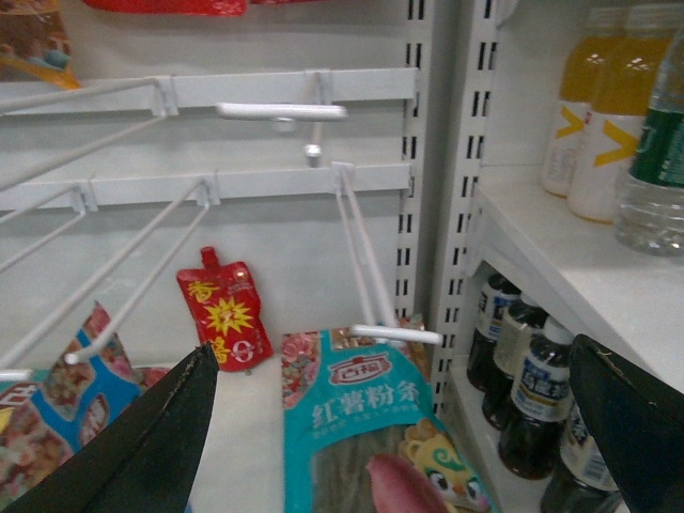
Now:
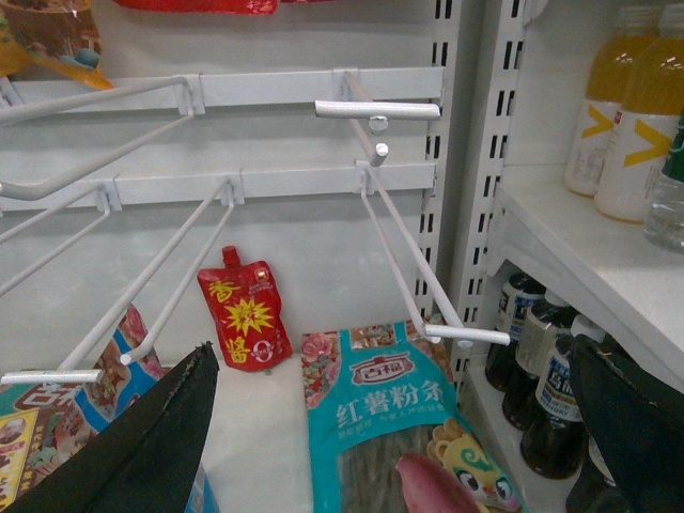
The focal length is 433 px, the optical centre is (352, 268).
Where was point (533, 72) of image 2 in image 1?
[508, 72]
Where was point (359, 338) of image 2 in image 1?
[340, 338]
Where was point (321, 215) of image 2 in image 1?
[298, 215]
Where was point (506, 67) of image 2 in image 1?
[480, 68]
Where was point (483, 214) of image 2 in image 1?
[462, 214]
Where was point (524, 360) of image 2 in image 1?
[501, 361]
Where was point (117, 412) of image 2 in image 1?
[79, 411]
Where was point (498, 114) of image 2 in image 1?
[474, 115]
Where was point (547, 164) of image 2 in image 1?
[525, 164]
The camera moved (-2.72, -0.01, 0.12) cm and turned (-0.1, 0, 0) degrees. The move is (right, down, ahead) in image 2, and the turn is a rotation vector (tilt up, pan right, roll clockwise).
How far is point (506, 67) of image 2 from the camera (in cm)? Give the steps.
Match in image 1: (480, 68)
Lens distortion: small
With the camera's turn undone = (480, 68) rotated by (0.1, 0, 0) degrees = (480, 67)
Disparity in x = 480 - 506 = -26 px
Pixels from centre = 480 - 352 = 128 px
Depth = (focal length * move right - pixels from centre * move ahead) / disparity = (433 * (-2.72) - 128 * 0.12) / (-26) = (-1177.76 - 15.36) / (-26) = -1193.12 / (-26) = 45.9 cm
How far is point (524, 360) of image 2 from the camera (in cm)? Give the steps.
Match in image 1: (501, 361)
Lens distortion: small
With the camera's turn undone = (501, 361) rotated by (0.1, 0, 0) degrees = (501, 360)
Disparity in x = 501 - 524 = -23 px
Pixels from centre = 501 - 352 = 149 px
Depth = (focal length * move right - pixels from centre * move ahead) / disparity = (433 * (-2.72) - 149 * 0.12) / (-23) = (-1177.76 - 17.88) / (-23) = -1195.64 / (-23) = 52.0 cm
